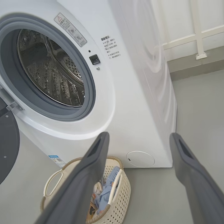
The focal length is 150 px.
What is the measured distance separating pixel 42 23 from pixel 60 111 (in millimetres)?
290

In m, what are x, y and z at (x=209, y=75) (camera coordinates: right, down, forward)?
(0.631, -0.238, 0.922)

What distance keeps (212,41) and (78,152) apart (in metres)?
1.165

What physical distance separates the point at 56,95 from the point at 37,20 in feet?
1.001

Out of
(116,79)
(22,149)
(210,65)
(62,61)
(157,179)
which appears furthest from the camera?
(22,149)

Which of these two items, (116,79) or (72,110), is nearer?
(116,79)

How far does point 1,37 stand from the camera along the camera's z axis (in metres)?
0.449

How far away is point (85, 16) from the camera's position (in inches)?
12.26

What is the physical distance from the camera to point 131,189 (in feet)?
1.847

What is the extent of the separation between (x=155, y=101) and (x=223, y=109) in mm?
440

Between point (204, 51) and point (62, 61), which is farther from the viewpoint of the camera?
point (204, 51)

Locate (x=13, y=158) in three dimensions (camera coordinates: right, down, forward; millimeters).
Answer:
(-354, 170, 602)

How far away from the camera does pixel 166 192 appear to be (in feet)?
1.606

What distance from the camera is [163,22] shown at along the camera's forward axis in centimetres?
100.7

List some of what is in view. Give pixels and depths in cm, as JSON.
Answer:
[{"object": "white rail", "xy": [196, 31], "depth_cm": 92.8}]

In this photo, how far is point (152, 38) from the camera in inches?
19.93

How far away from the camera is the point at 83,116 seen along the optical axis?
54.0cm

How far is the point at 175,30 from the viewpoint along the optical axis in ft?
3.302
